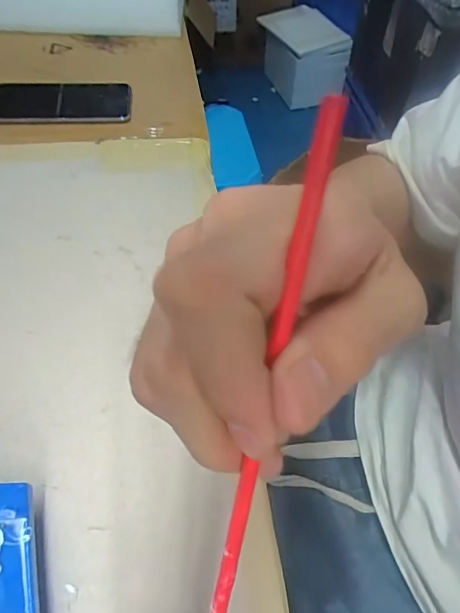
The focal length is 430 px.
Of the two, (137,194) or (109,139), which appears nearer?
(137,194)

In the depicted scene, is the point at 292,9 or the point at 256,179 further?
the point at 292,9

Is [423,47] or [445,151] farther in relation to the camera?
[423,47]

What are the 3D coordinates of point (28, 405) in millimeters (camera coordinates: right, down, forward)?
(-137, 67, 290)

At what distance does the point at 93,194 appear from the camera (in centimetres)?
41.1

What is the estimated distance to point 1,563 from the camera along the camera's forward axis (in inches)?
8.02

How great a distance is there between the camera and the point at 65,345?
1.042 ft

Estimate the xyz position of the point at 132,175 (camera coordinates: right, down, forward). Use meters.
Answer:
(-0.097, -0.130, 0.423)

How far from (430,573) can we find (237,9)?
242.4 cm

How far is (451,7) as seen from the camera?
885mm

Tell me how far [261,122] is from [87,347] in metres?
1.75

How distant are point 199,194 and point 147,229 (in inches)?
2.56

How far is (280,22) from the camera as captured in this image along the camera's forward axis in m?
1.87

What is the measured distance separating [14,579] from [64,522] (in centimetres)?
5.0

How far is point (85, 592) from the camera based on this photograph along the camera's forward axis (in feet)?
0.76

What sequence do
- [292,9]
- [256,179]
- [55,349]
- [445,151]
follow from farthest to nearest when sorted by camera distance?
[292,9]
[256,179]
[55,349]
[445,151]

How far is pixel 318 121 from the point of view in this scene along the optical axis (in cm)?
187.2

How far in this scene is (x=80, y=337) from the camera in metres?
0.32

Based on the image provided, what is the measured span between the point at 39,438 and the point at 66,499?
0.04 meters

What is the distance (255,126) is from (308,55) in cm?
34.5

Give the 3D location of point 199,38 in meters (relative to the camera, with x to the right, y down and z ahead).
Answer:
(-0.143, -1.235, 1.968)

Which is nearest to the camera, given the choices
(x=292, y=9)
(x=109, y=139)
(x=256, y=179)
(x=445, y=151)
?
(x=445, y=151)

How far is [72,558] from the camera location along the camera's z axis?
0.794 ft
